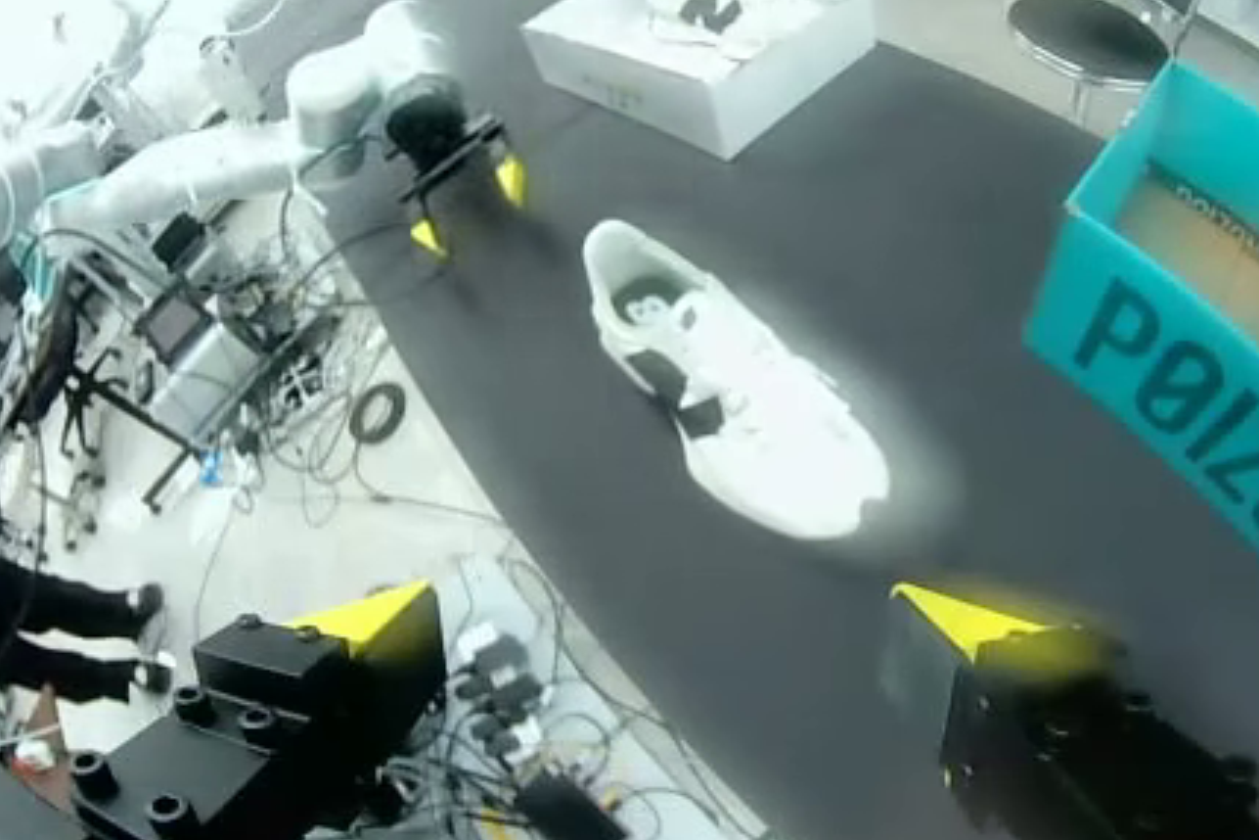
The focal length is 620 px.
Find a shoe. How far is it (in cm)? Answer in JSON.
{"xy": [738, 392], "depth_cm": 40.7}
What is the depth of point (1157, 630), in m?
0.314
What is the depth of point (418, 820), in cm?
85.8
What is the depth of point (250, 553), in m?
1.498
